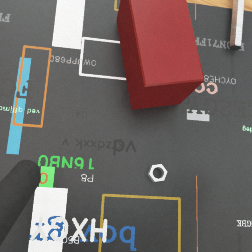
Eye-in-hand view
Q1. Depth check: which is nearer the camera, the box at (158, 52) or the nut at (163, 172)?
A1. the box

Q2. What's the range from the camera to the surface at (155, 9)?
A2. 15.9 centimeters

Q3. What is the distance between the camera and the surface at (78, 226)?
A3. 16.9 centimeters

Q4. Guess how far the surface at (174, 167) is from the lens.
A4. 18.4 centimeters

